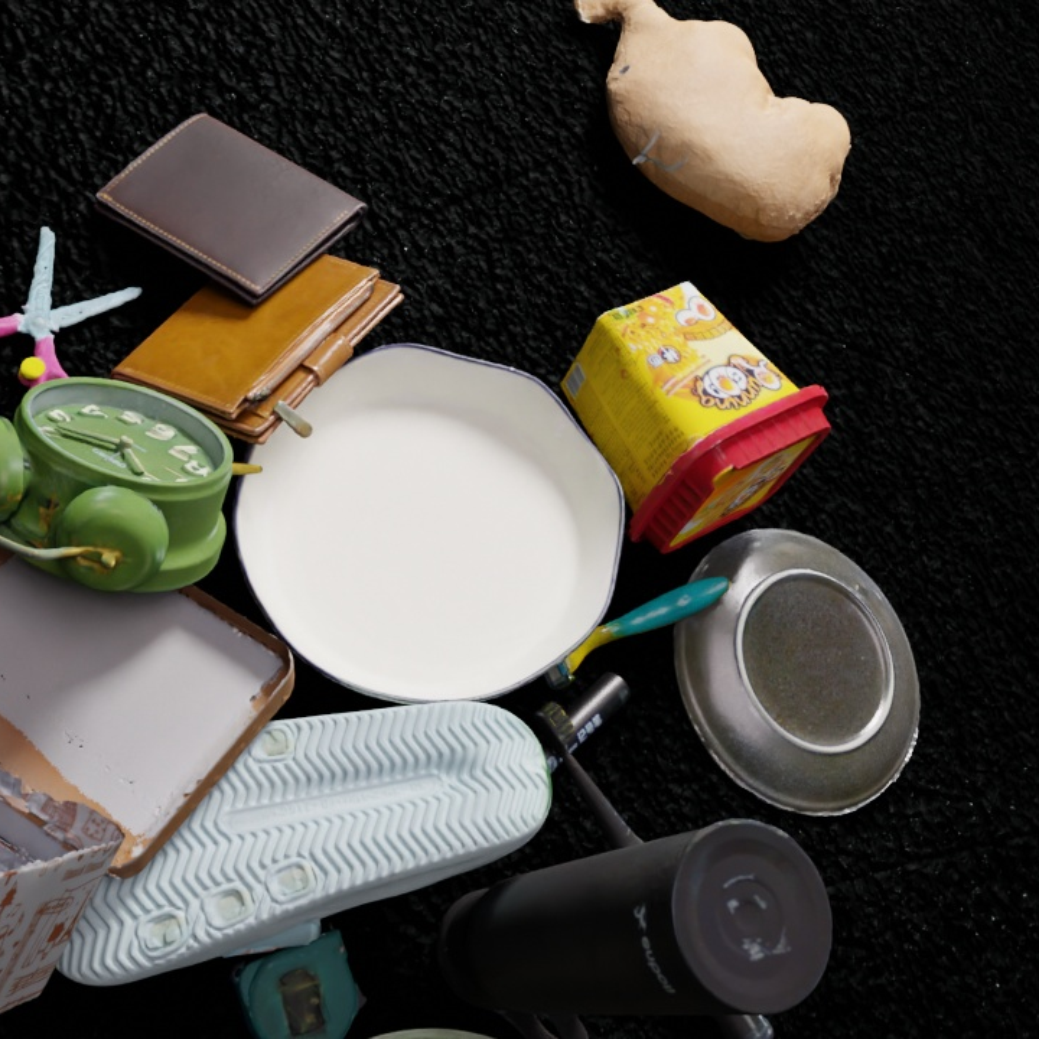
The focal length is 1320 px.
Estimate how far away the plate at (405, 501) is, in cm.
70.8
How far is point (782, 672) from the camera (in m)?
0.79
